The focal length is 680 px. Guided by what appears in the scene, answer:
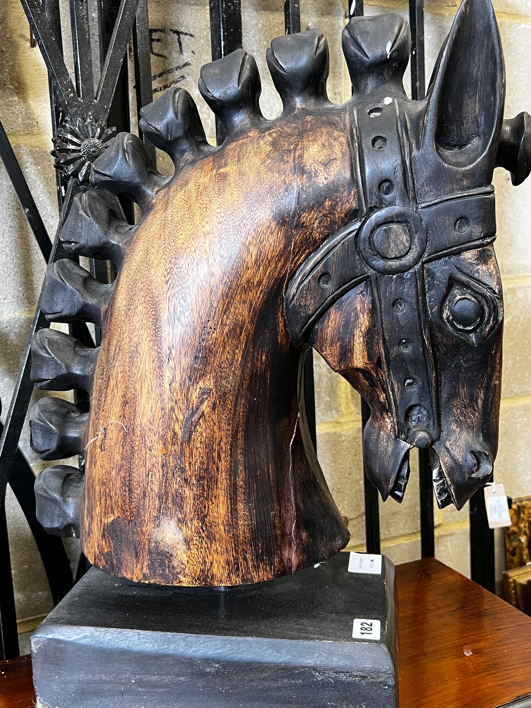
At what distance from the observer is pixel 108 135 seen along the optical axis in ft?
2.54

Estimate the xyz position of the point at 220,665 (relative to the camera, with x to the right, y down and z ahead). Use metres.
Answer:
(-0.04, 0.26, 0.56)

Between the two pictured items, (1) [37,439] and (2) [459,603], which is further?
(2) [459,603]

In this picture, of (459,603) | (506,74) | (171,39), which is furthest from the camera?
(506,74)

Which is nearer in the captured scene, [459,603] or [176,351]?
[176,351]

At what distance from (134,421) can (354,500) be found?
0.68 meters

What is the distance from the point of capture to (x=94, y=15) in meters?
0.87

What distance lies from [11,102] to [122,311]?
49 cm

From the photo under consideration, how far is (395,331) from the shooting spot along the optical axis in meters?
0.51

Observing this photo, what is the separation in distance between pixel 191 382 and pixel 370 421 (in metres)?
0.15

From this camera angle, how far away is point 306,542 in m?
0.59

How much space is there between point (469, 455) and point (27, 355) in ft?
1.69

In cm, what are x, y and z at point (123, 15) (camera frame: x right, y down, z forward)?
(-16, -39, 79)

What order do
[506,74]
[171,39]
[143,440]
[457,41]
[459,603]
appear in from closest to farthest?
[457,41], [143,440], [459,603], [171,39], [506,74]

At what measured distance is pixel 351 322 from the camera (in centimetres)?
52

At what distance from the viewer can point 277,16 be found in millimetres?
1025

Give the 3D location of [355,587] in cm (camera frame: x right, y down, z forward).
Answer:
(9, 22, 64)

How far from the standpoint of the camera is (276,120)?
1.77 ft

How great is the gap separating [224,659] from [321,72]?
1.58ft

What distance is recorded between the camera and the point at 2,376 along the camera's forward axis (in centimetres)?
92

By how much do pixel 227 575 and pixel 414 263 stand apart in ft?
0.97

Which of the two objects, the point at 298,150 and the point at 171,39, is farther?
the point at 171,39

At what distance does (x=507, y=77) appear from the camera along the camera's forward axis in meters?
1.22
